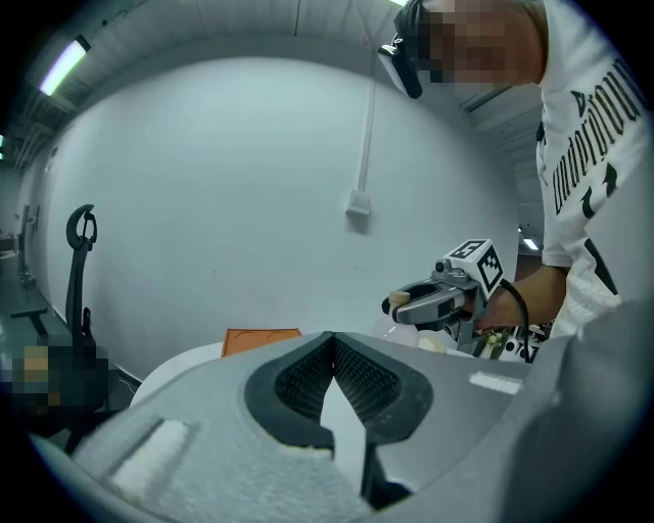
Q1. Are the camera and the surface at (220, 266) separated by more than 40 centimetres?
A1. yes

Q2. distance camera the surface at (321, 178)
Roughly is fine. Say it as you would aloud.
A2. fifty-seven centimetres

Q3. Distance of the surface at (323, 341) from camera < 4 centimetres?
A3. no

